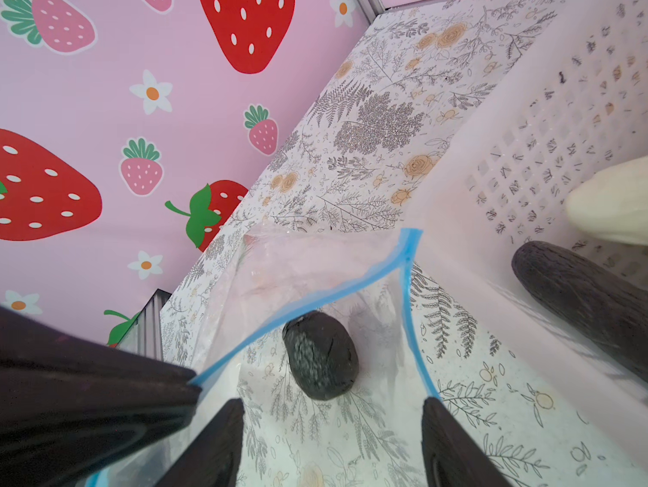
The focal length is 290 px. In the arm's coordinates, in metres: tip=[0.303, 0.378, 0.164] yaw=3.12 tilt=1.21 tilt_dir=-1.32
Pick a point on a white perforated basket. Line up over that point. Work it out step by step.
White perforated basket: at (575, 113)
Where the gripper would land: (461, 451)
Error right in the picture ≈ 0.130 m
Error up in the picture ≈ 0.147 m
Picture right, in the arm's axes = (cos(yaw), sin(yaw)) = (cos(3.12), sin(3.12)) = (-1.000, 0.022)
Picture up, in the arm's axes = (-sin(yaw), cos(yaw)) = (-0.022, -1.000)
Move = error right × picture right + error up × picture up = 0.130 × (-1.000, 0.022) + 0.147 × (-0.022, -1.000) = (-0.133, -0.144) m
Target = tip + move = (0.303, 0.378) + (-0.133, -0.144) = (0.170, 0.234) m
Distance to move = √((-0.133)² + (-0.144)²) = 0.196 m
Lined up to begin with (within 0.02 m)? 0.196 ≥ 0.02, so no
